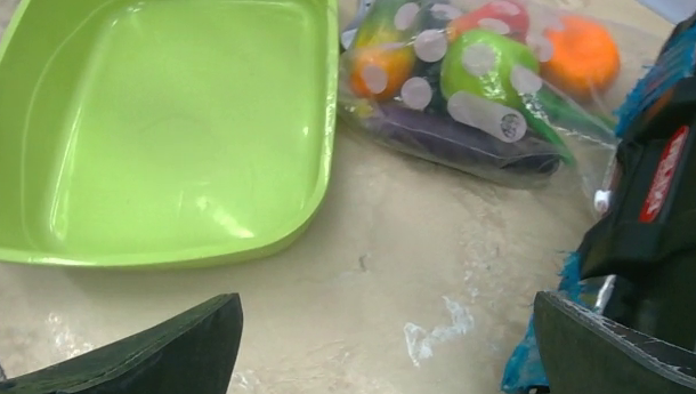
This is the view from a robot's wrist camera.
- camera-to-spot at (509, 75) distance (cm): 36.7
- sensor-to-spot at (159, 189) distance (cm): 45.7
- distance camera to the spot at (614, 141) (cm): 35.8
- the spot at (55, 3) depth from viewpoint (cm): 49.0
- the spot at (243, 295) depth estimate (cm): 40.8
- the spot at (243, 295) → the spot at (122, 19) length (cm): 34.9
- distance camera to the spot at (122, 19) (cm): 55.5
